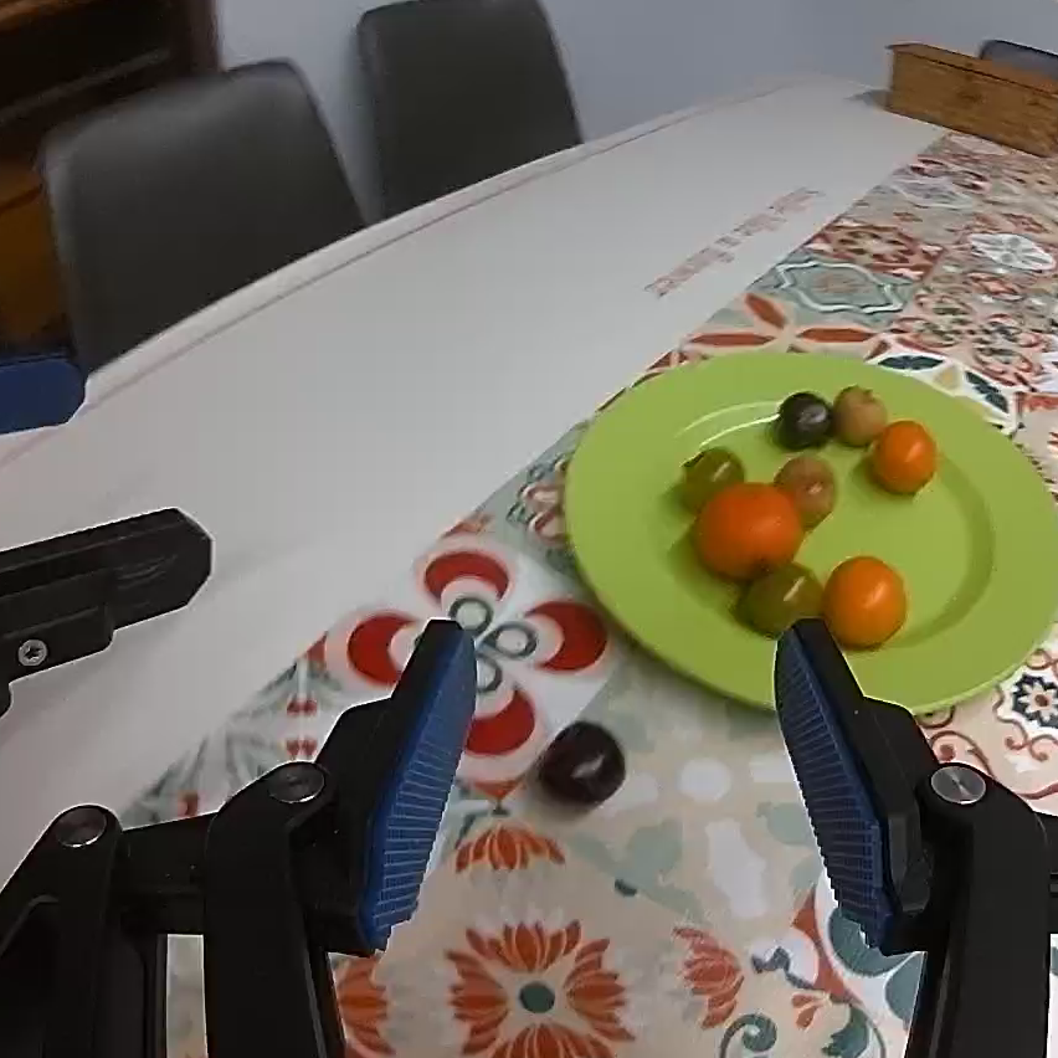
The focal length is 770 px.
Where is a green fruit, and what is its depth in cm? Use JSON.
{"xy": [784, 595], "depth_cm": 26.3}
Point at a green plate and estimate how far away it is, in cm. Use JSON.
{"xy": [976, 550], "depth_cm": 30.5}
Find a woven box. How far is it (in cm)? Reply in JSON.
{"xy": [1011, 107], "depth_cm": 87.6}
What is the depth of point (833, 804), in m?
0.086
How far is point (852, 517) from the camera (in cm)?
32.7
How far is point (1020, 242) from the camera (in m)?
0.610
